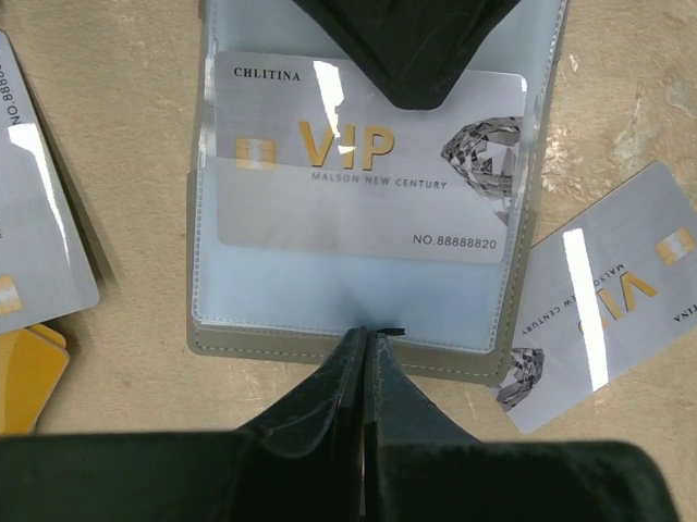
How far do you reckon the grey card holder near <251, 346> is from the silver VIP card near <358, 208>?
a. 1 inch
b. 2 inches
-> b
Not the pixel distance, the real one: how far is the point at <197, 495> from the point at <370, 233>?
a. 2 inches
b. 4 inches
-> b
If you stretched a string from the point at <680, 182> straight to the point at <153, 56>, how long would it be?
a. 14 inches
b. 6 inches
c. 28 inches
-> b
